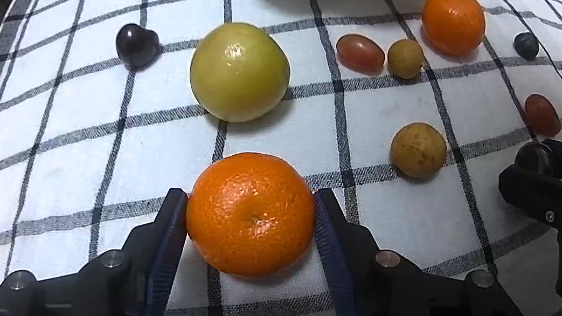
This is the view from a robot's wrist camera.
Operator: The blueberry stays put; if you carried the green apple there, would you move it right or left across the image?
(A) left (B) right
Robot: B
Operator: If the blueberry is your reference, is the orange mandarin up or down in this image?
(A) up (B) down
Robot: B
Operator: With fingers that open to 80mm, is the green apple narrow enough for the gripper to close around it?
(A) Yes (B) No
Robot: A
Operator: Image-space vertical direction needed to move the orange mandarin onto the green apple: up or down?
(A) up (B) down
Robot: A
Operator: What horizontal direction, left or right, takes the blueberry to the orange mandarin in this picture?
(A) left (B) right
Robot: A
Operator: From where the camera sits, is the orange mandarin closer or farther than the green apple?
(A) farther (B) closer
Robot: B
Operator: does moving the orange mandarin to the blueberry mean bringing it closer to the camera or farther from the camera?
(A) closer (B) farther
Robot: B
